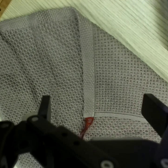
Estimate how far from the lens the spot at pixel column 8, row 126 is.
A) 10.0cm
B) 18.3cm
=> A
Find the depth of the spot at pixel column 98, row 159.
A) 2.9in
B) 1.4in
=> A
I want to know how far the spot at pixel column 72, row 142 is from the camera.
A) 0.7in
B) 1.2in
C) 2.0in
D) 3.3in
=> D
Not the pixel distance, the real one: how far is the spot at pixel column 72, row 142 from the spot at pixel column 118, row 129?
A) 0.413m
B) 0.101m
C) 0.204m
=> C
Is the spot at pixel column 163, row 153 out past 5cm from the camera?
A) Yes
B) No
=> A
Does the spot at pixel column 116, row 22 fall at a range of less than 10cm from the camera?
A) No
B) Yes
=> A
